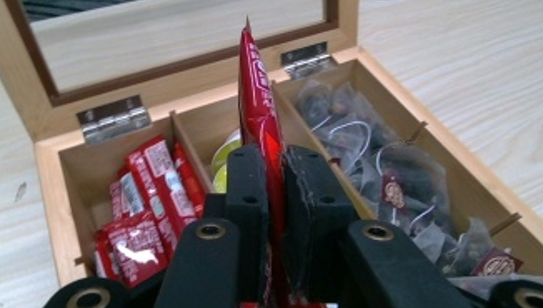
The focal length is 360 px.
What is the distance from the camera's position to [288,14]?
0.428 m

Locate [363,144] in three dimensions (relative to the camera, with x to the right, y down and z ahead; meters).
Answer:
(0.058, -0.006, 0.237)

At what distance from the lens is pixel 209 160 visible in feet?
0.851

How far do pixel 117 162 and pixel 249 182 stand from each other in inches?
6.37

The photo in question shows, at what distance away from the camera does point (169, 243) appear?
179 millimetres

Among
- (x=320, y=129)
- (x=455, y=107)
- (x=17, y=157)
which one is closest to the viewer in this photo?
(x=320, y=129)

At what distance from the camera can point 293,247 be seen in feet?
0.277

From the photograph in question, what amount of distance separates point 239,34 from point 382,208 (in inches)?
10.61

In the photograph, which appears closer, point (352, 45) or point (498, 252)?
point (498, 252)

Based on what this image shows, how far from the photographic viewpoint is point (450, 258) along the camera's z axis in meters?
0.207

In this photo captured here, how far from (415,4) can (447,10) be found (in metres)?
0.038

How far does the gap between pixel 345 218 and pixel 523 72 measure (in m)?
0.418

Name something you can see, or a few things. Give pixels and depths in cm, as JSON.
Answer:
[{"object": "box", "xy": [57, 200], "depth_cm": 17.4}, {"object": "red sachet", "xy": [260, 125], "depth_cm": 10.3}]

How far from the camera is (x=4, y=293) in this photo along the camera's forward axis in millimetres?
211

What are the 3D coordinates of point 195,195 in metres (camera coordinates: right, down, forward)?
(-0.042, 0.023, 0.197)

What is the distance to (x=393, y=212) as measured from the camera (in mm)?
207

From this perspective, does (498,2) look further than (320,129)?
Yes

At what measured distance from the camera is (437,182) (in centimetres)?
22.1
